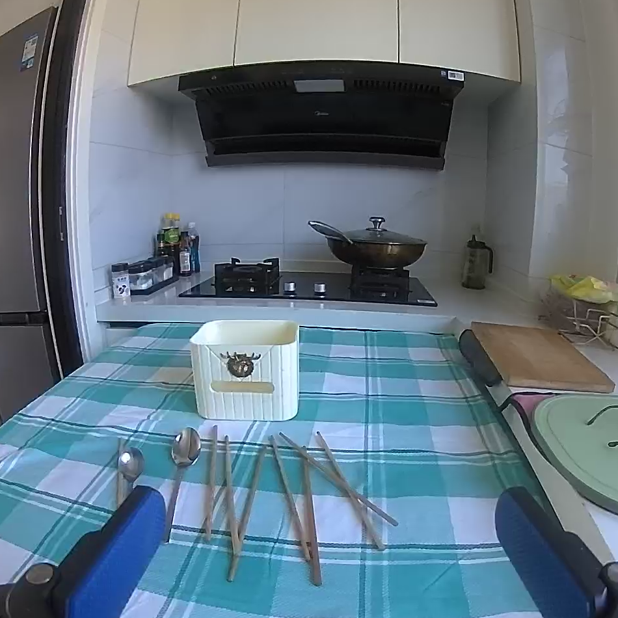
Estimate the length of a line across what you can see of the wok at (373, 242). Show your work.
Physical span ≈ 30.3 cm
Edges: (328, 242), (426, 242)
Span in the image = 426 - 328 = 98 px
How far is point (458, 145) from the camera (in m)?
1.318
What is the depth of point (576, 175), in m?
0.884
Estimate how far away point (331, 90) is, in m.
1.095
